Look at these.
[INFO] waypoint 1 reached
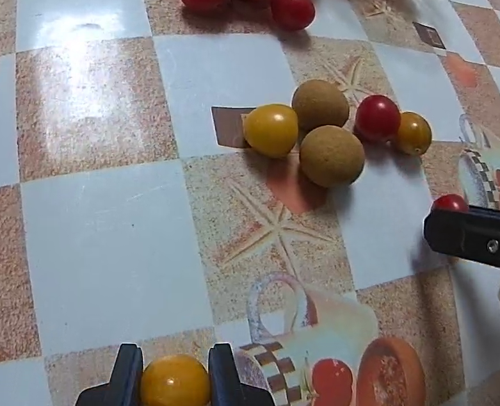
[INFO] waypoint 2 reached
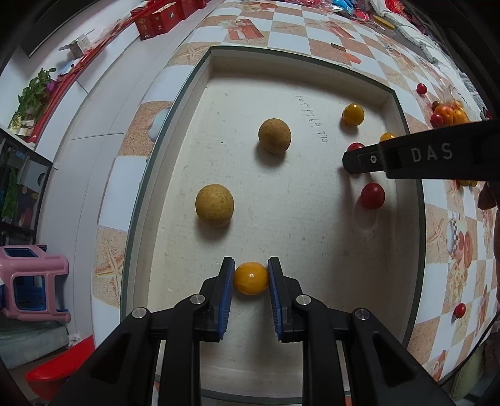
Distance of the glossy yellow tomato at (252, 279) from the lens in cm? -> 10.7cm
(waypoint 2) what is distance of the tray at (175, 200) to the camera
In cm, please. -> 13.7cm
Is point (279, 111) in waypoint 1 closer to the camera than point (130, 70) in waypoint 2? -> yes
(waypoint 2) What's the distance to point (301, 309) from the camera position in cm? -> 6.9cm
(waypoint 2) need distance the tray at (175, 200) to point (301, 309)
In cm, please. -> 11.4cm
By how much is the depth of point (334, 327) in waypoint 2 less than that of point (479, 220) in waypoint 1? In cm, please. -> 7.6cm
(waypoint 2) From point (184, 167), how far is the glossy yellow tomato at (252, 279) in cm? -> 9.9cm
